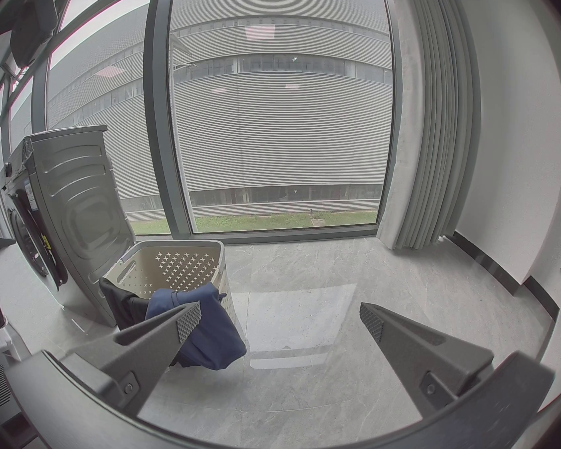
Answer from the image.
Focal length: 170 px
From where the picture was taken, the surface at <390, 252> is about 41.0 inches away.
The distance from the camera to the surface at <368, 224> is 50.5 inches.
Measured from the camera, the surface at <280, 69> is 30.0 inches away.
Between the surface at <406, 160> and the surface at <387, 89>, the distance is 20.8 inches.
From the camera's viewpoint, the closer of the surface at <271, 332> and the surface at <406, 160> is the surface at <271, 332>.
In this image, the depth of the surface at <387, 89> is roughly 32.8 inches.
